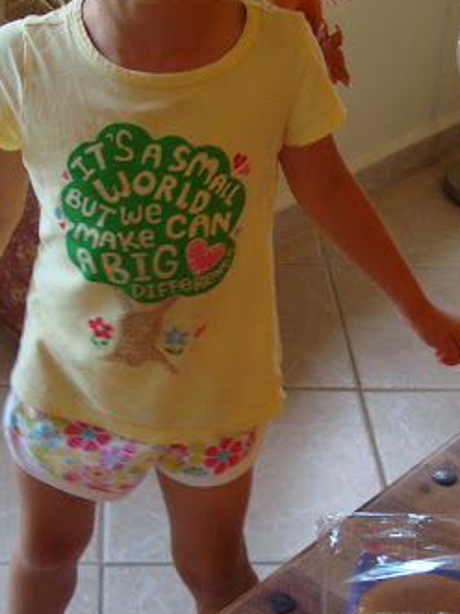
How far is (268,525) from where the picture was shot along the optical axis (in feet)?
4.86

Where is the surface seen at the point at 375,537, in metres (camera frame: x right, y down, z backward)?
(0.11, 0.18, -0.86)

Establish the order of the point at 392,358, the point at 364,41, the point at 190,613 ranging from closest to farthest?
the point at 190,613, the point at 392,358, the point at 364,41

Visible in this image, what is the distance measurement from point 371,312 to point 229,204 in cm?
112

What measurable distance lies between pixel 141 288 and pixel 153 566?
2.06 ft

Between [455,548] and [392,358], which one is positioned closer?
[455,548]

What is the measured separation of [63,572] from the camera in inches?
43.7

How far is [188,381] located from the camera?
921 millimetres

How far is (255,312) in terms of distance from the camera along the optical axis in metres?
0.94

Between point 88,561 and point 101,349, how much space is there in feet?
1.94

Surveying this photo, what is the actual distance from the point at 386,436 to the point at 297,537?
275 mm

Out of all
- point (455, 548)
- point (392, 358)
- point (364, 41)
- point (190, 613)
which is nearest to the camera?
point (455, 548)

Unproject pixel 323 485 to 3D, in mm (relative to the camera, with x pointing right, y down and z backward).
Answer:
(134, 255, -1558)

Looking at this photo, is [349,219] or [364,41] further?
[364,41]

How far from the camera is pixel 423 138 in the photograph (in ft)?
8.31

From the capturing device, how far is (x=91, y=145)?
0.86 metres

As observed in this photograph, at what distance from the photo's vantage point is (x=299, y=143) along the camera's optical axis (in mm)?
901

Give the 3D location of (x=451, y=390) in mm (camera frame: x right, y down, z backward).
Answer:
(364, 137, -1778)

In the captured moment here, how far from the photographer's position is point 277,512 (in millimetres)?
1504

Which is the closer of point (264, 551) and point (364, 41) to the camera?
point (264, 551)

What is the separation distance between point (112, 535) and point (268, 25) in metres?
0.81

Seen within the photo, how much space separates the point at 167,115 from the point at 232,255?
13cm

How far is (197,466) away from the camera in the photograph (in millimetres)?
963
